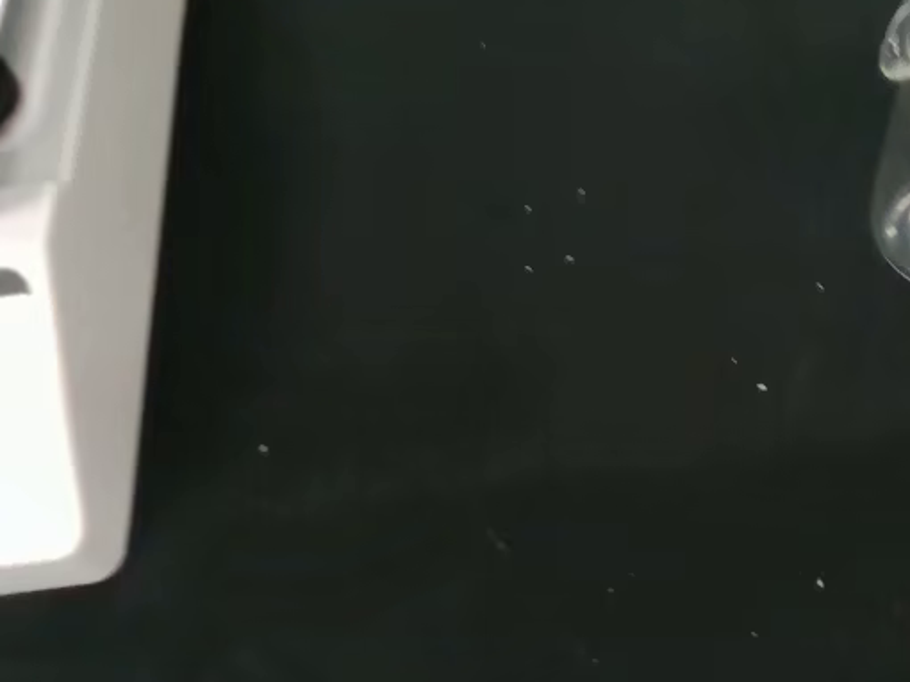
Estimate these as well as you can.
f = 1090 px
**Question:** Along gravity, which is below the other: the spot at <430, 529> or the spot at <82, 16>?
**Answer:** the spot at <430, 529>

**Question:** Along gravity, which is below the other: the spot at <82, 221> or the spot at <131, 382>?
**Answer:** the spot at <131, 382>

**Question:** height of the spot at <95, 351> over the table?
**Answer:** about 3.0 cm

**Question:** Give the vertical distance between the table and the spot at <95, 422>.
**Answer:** about 2.6 cm

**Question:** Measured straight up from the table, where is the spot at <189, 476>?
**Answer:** about 0.0 cm

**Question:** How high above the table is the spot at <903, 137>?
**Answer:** about 4.3 cm

